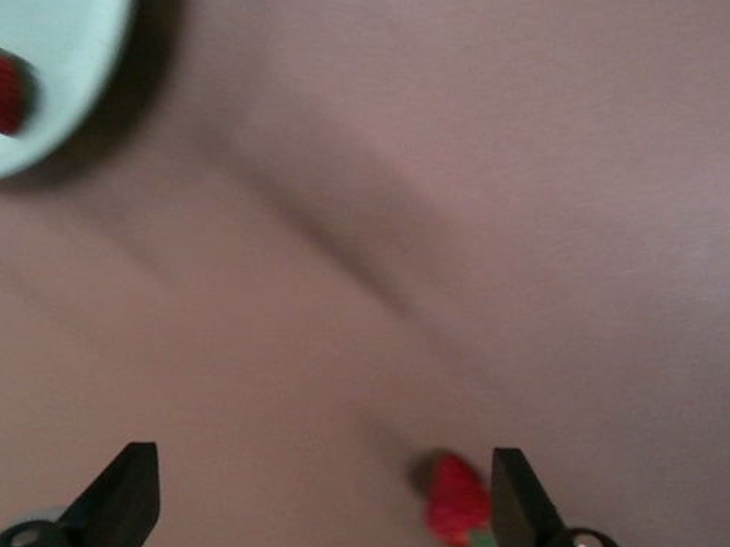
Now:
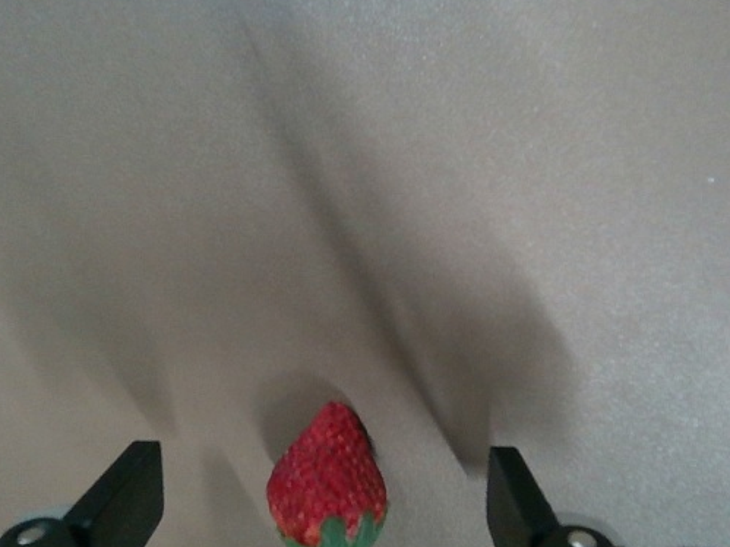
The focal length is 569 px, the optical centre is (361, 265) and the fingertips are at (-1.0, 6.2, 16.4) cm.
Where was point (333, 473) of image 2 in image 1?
[467, 503]
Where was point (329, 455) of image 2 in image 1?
[462, 493]
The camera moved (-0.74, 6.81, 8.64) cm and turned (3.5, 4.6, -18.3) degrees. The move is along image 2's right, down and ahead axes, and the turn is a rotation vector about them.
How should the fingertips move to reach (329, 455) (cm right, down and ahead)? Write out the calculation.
Match in image 1: (462, 493)
Lens distortion: small
Without the rotation = (462, 493) rotated by (-3.5, -4.6, 18.3) degrees = (335, 546)
Shift in y = 546 − 455 = 91 px
Pixels from centre = 546 − 265 = 281 px
Depth = (focal length × move down − pixels from centre × move ahead) / shift = (569 × 6.81 − 281 × 8.64) / 91 = (3874.89 − 2427.84) / 91 = 1447.05 / 91 = 15.9 cm
Right of the camera = (x − centre x) × depth / focal length = (329 − 361) × 15.9 / 569 = -0.9 cm
Down from the camera = (y − centre y) × depth / focal length = (455 − 265) × 15.9 / 569 = 5.3 cm
From the fingertips = (right, down, depth) − fingertips = (-0.9, 5.3, 15.9) − (-1.0, 6.2, 16.4) = (0.1, -0.9, -0.5) cm
Between the fingers? yes
